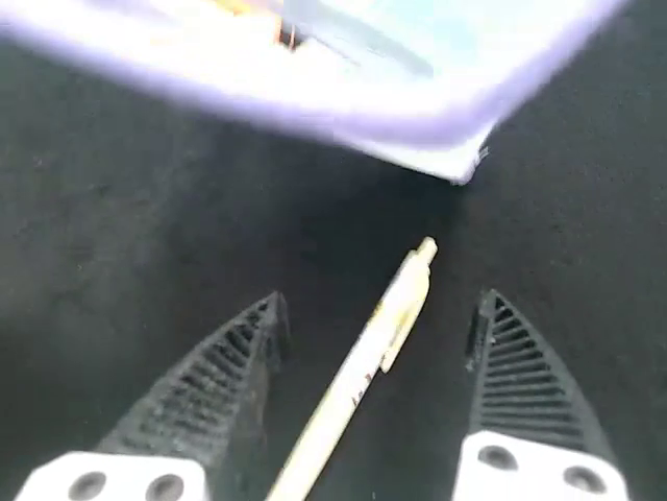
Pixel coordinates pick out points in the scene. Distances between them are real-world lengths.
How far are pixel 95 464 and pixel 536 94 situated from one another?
0.278 metres

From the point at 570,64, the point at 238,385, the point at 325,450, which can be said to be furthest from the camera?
the point at 570,64

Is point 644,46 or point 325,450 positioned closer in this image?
point 325,450

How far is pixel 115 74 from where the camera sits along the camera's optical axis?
258 mm

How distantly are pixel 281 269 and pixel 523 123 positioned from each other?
0.516 ft

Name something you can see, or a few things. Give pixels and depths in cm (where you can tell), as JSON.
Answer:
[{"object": "pen", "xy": [388, 316], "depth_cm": 20.0}, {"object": "pouch", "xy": [344, 84]}]

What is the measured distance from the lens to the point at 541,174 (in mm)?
247

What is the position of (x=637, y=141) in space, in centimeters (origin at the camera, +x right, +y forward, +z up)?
(17.1, 26.2, 5.8)

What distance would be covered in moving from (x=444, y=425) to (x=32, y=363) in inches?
6.60

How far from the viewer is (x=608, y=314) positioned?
8.59 inches

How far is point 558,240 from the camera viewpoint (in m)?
0.232

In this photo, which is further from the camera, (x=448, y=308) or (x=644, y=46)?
(x=644, y=46)

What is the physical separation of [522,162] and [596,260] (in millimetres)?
61

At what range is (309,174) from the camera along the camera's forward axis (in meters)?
0.237

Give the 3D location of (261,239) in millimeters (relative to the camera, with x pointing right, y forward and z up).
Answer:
(-31, 221, 3)

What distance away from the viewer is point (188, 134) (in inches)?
9.58

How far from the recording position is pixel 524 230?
0.233m

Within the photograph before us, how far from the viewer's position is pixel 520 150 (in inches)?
9.96
